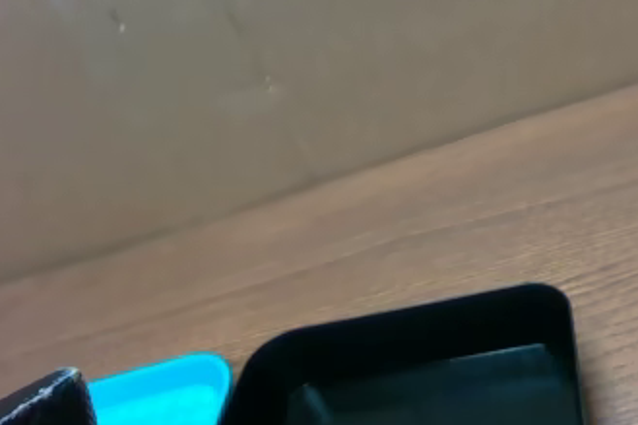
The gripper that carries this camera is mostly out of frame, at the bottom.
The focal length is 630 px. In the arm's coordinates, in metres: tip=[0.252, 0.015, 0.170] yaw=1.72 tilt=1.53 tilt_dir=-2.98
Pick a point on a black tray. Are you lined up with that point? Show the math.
Black tray: pixel (415, 391)
Going straight down, the gripper lands: below the image
Offset right in the image ~ -0.056 m
Offset up in the image ~ 0.191 m
Image right, in the arm's axes = (cos(yaw), sin(yaw)) = (cos(1.72), sin(1.72)) = (-0.149, 0.989)
Image up, in the arm's axes = (-sin(yaw), cos(yaw)) = (-0.989, -0.149)
Move = offset right * image right + offset up * image up = -0.056 * (-0.149, 0.989) + 0.191 * (-0.989, -0.149) = (-0.181, -0.084) m
New position = tip + move = (0.252, 0.015) + (-0.181, -0.084) = (0.071, -0.069) m
Length of the move = sqrt((-0.181)**2 + (-0.084)**2) = 0.200 m
Lined up (within 0.02 m)? 0.200 >= 0.02, so no
